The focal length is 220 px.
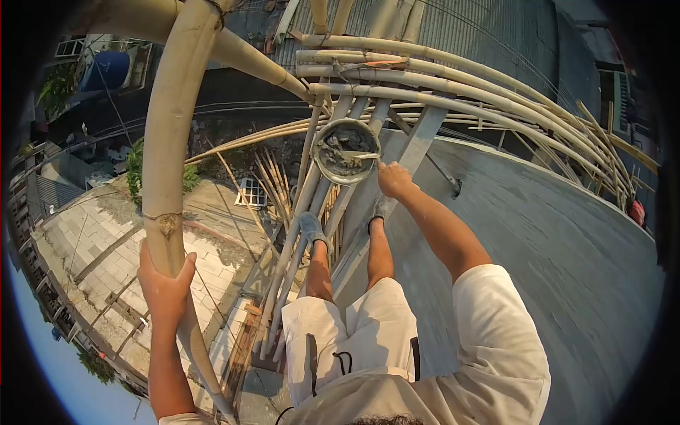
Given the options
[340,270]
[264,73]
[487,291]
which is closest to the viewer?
[487,291]

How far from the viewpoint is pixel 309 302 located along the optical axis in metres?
0.719

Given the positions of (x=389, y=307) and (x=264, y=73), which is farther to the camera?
(x=389, y=307)

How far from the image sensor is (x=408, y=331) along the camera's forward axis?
57.2 centimetres

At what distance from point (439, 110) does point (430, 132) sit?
123mm

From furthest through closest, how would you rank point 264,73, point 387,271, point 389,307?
point 387,271 > point 389,307 > point 264,73

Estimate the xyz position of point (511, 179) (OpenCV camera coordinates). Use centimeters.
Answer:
(77.0, -16.8, 74.4)

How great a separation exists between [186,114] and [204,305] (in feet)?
9.917

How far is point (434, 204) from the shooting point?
15.90 inches

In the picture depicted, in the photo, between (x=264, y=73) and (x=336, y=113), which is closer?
(x=264, y=73)

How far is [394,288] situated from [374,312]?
0.127m

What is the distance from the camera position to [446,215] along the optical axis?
37.0 centimetres

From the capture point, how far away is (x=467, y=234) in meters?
0.320

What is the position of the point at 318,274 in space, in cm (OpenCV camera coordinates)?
(-9.3, 25.1, 91.7)

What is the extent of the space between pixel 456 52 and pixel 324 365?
215.72 inches

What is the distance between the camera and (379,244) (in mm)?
947

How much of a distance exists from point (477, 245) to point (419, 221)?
135 millimetres

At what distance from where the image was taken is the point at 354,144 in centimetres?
84.8

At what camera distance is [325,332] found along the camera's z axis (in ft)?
1.991

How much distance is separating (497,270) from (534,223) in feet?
1.947

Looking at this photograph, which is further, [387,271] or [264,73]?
[387,271]

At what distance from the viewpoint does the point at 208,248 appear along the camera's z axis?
3313 mm

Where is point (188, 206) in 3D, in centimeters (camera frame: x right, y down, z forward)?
(-342.9, -23.2, 408.2)
